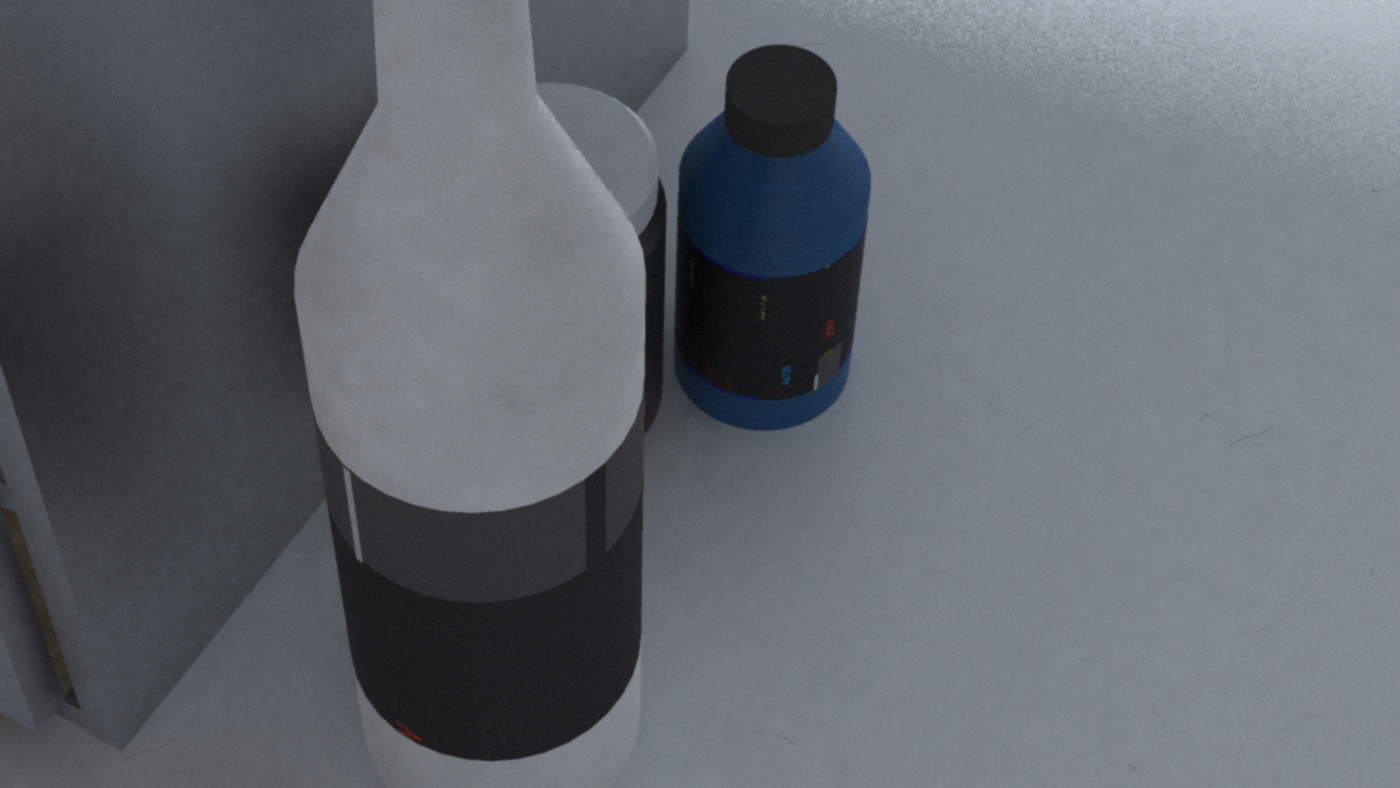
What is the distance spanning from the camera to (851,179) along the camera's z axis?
0.697 metres

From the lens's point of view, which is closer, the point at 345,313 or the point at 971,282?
the point at 345,313

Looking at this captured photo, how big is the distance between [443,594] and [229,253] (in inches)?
4.23

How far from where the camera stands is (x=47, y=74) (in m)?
0.522

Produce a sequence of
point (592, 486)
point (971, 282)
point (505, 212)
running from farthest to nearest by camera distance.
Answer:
point (971, 282)
point (592, 486)
point (505, 212)

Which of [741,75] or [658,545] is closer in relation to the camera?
[741,75]

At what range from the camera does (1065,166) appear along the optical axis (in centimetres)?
82.6

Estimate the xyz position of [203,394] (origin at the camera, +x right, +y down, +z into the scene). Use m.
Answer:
(-0.126, 0.000, 0.643)

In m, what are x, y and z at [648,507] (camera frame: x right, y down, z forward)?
(-0.015, 0.033, 0.740)

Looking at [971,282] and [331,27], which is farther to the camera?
[971,282]

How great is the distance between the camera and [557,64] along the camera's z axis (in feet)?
2.494

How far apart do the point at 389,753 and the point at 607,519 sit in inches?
4.70

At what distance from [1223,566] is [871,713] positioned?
116 mm

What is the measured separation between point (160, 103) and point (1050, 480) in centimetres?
30.3

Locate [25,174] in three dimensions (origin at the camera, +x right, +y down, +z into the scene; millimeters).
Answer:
(-141, -46, 530)

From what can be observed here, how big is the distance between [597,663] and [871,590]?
0.403ft

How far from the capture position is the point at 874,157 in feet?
2.713

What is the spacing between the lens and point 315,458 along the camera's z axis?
2.364ft

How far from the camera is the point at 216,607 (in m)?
0.702

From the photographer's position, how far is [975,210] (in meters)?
0.814

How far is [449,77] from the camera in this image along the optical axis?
1.576 ft

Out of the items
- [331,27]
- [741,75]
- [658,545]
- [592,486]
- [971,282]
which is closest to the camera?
[592,486]

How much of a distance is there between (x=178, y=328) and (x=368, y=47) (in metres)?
0.089
